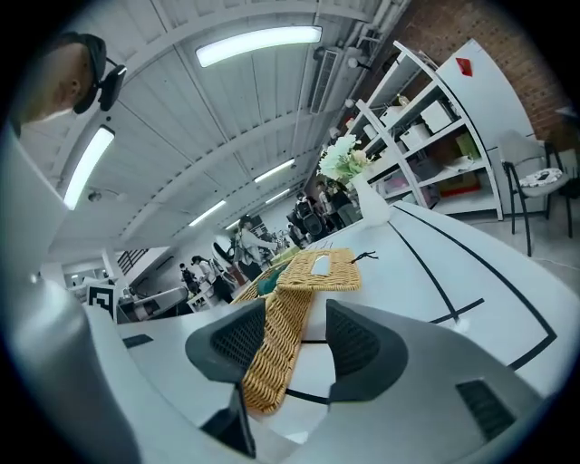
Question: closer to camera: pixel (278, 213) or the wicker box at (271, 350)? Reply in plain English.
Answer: I'd say the wicker box at (271, 350).

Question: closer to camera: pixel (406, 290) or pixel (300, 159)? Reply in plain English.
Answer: I'd say pixel (406, 290).

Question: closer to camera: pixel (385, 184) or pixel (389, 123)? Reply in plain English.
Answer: I'd say pixel (389, 123).

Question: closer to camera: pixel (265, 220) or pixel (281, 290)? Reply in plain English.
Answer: I'd say pixel (281, 290).

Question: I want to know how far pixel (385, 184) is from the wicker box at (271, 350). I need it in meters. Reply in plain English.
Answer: Looks like 2.56 metres.

